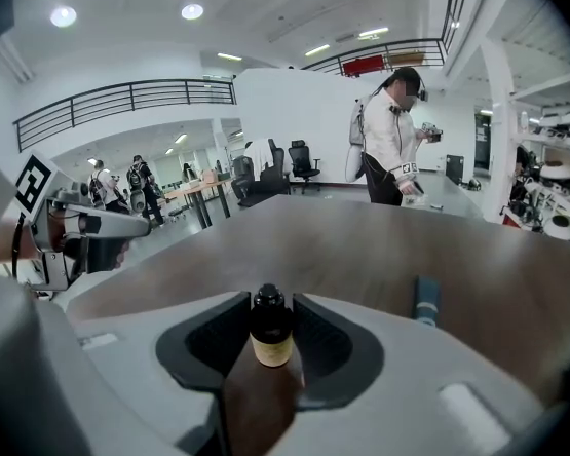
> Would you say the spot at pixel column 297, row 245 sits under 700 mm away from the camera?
yes
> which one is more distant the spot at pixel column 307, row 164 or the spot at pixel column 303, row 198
the spot at pixel column 307, row 164
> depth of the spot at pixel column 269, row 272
251 mm
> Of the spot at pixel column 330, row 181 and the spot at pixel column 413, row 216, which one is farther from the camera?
the spot at pixel column 330, row 181
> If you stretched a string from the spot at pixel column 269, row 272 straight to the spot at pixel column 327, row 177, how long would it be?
3498 mm
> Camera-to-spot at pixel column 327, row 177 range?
3372 mm
